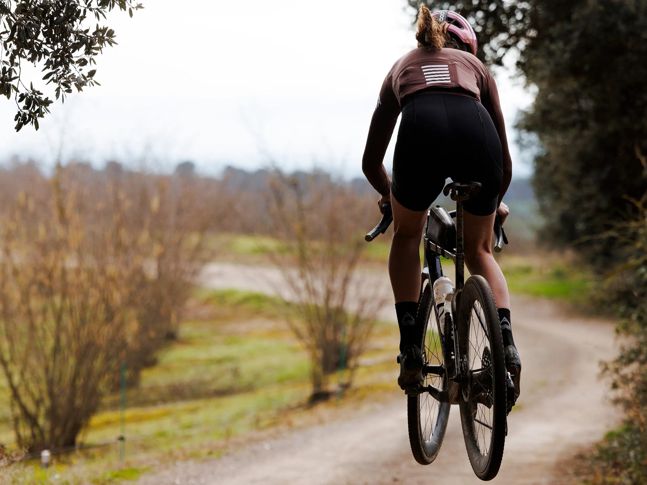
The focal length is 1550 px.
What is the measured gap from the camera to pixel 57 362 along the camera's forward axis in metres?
20.0

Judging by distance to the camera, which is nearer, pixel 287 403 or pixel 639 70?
pixel 639 70

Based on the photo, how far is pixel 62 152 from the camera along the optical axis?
19.5 meters

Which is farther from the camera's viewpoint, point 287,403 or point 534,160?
point 534,160

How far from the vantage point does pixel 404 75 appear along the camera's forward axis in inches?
269

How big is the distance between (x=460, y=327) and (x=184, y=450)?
1241 centimetres

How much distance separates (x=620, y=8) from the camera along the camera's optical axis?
18.8 m

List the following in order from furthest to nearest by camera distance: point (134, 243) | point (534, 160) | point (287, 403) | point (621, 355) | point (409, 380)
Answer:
point (534, 160) > point (287, 403) > point (134, 243) > point (621, 355) > point (409, 380)

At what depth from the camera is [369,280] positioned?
27286 millimetres

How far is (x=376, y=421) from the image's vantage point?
21.8m

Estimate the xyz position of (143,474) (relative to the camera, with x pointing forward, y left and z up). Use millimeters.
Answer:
(16240, 1882, -2420)

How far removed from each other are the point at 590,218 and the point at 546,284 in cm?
2559

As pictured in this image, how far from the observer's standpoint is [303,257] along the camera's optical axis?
85.5 ft

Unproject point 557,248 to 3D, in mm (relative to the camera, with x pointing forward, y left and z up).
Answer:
(51054, -7734, -200)

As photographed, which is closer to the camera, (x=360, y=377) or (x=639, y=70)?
(x=639, y=70)

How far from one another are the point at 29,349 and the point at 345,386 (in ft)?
27.6

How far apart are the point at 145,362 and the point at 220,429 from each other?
927 cm

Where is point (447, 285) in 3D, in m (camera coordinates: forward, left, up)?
(7.56, -0.61, -0.21)

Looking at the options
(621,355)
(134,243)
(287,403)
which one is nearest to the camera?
(621,355)

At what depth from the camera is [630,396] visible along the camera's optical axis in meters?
17.8

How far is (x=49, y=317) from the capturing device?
65.5 feet

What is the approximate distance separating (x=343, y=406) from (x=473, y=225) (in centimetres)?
1801

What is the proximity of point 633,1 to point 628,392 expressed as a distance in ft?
15.3
